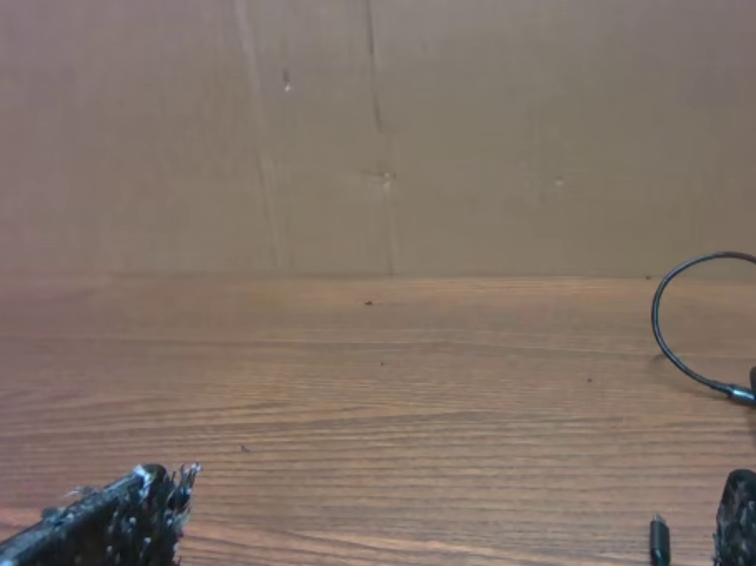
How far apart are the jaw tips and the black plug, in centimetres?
Around 25.7 centimeters
